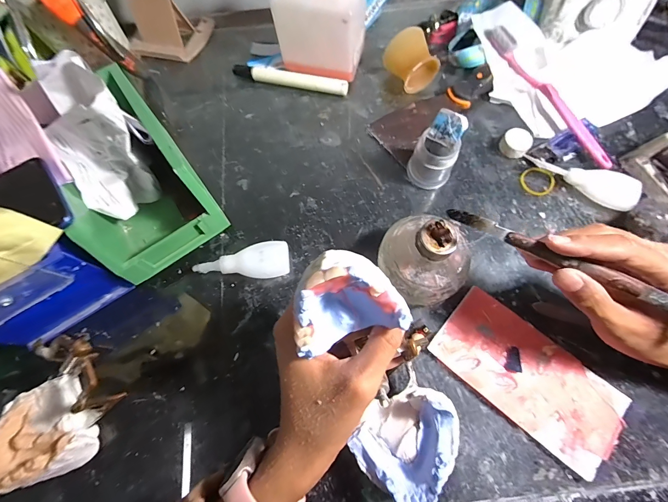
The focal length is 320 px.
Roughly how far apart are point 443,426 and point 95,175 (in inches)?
14.31

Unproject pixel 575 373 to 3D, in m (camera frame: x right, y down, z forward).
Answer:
(0.199, 0.101, 0.261)

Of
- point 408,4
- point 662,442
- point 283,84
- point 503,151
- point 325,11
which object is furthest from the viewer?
point 408,4

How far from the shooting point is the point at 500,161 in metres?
0.34

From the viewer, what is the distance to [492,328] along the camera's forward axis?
27.9 cm

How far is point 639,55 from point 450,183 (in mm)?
262

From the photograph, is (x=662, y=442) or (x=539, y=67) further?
(x=539, y=67)

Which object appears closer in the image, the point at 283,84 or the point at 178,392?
the point at 178,392

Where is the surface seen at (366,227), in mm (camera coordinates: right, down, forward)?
(33, -24, 322)

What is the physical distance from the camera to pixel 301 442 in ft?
0.60

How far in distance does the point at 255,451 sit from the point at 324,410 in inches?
2.90

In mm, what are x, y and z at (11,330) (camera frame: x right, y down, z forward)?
(-262, 65, 256)

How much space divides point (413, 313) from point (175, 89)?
1.298 ft

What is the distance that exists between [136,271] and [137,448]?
14.6 centimetres

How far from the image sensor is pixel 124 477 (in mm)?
251

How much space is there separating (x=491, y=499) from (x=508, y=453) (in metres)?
0.04

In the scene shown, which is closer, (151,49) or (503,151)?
(503,151)

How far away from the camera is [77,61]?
0.750ft

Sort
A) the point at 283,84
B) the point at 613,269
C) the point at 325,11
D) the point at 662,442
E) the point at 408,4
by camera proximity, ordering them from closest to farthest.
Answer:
1. the point at 613,269
2. the point at 662,442
3. the point at 325,11
4. the point at 283,84
5. the point at 408,4

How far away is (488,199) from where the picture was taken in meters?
0.33

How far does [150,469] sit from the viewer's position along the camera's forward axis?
25.3cm

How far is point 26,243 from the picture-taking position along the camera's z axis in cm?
20.9

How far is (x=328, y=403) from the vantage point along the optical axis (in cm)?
18.1
